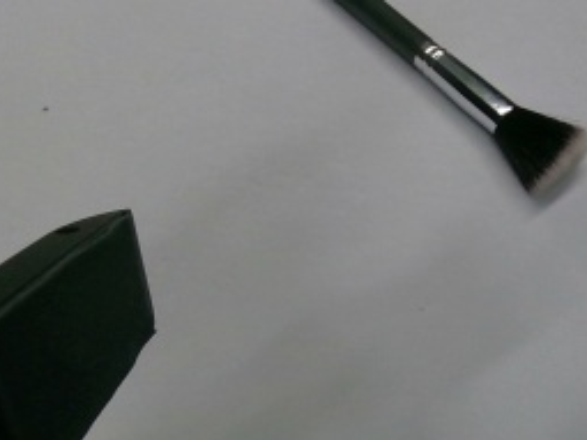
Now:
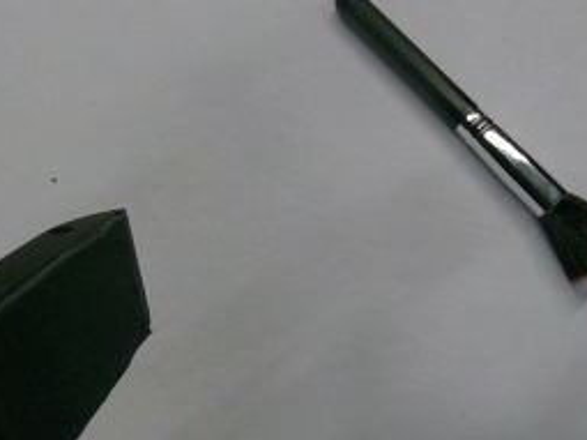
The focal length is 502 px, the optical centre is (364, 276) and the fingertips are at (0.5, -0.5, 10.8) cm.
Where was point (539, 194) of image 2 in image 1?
[491, 109]
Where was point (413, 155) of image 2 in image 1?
[379, 93]
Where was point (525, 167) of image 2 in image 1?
[476, 85]
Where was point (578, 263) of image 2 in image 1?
[531, 167]
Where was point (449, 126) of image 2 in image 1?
[407, 61]
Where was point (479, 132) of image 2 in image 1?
[434, 60]
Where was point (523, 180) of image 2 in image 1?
[476, 99]
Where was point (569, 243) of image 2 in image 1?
[522, 151]
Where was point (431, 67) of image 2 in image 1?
[388, 9]
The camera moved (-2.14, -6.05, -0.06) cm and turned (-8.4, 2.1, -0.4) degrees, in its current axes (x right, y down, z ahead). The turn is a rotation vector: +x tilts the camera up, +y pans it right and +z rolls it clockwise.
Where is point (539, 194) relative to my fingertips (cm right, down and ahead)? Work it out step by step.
Match in image 1: (491, 109)
Lens distortion: small
Corrected for the turn = (491, 109) rotated by (8.4, -2.1, 0.4) degrees = (480, 25)
Shift in y = 25 - 194 = -169 px
Pixels from centre = 25 - 276 = -251 px
Depth = (focal length · move down - pixels from centre · move ahead) / shift = (502 · (-6.05) - (-251) · (-0.06)) / (-169) = (-3037.1 - 15.06) / (-169) = -3052.16 / (-169) = 18.1 cm
Right of the camera = (x - centre x) · depth / focal length = (539 - 364) · 18.1 / 502 = 6.3 cm
Down from the camera = (y - centre y) · depth / focal length = (194 - 276) · 18.1 / 502 = -3.0 cm
Offset = (right, down, depth) - fingertips = (6.3, -3.0, 18.1) - (0.5, -0.5, 10.8) = (5.8, -2.5, 7.3) cm
Is that point where the fingertips would close? no
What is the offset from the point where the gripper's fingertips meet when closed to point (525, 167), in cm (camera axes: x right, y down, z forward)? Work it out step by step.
Match in image 1: (476, 85)
Lens distortion: small
Corrected for the turn = (476, 85) rotated by (8.4, -2.1, 0.4) degrees = (466, -2)
Shift in y = -2 - 167 = -169 px
Pixels from centre = -2 - 276 = -278 px
Depth = (focal length · move down - pixels from centre · move ahead) / shift = (502 · (-6.05) - (-278) · (-0.06)) / (-169) = (-3037.1 - 16.68) / (-169) = -3053.78 / (-169) = 18.1 cm
Right of the camera = (x - centre x) · depth / focal length = (525 - 364) · 18.1 / 502 = 5.8 cm
Down from the camera = (y - centre y) · depth / focal length = (167 - 276) · 18.1 / 502 = -3.9 cm
Offset = (right, down, depth) - fingertips = (5.8, -3.9, 18.1) - (0.5, -0.5, 10.8) = (5.3, -3.4, 7.3) cm
Is that point where the fingertips would close? no
